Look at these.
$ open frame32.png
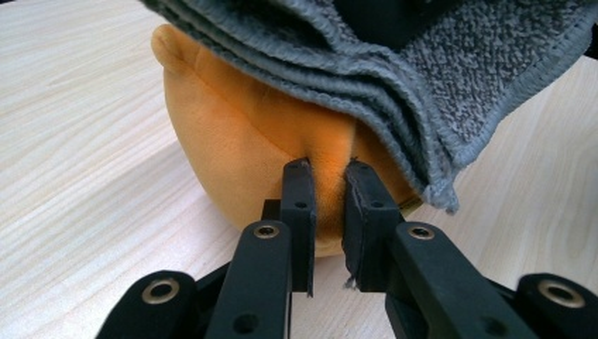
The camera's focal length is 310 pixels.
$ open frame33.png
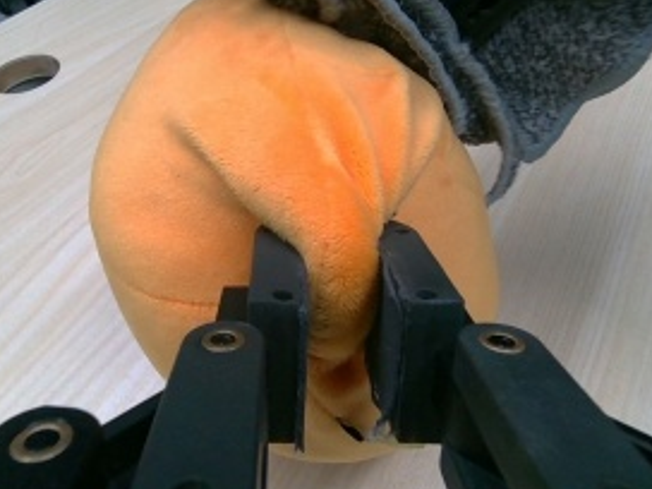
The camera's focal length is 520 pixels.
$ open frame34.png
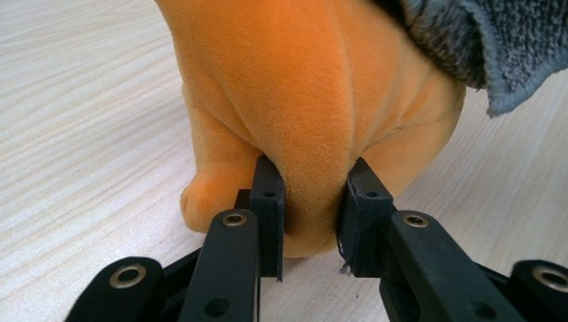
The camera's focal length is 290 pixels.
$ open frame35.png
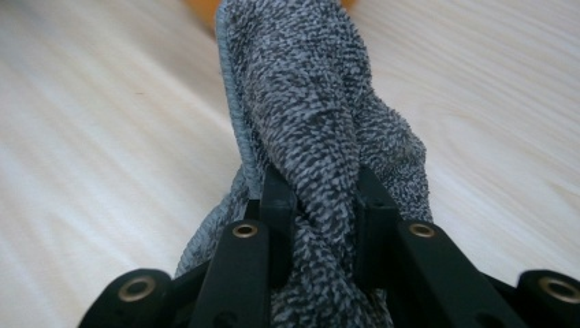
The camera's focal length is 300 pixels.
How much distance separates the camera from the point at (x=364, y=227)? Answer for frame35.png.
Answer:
approx. 77 mm
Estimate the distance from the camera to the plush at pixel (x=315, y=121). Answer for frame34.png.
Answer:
approx. 73 mm
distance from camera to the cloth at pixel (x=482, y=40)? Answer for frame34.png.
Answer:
approx. 97 mm
